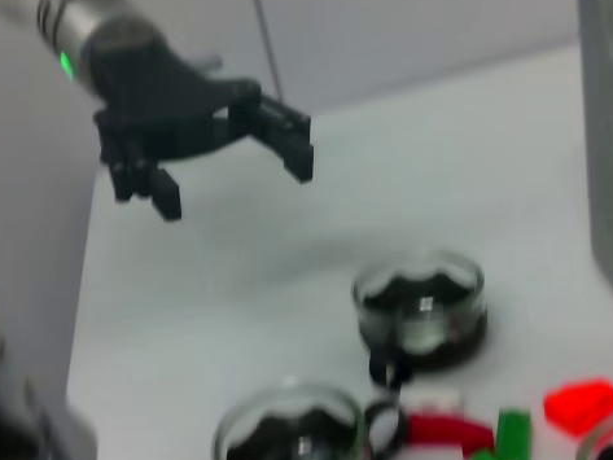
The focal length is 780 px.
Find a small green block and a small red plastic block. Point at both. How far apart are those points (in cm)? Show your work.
Small green block: at (515, 421), depth ≈ 40.8 cm
Small red plastic block: at (578, 406), depth ≈ 40.3 cm
Difference across the image ≈ 3.2 cm
Depth difference = 40.8 - 40.3 = 0.5 cm
Straight-line distance = √(difference across the image² + depth difference²) = √(3.2² + 0.5²) = 3.2 cm
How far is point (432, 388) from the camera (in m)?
0.457
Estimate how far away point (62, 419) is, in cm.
105.9
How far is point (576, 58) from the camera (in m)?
0.832
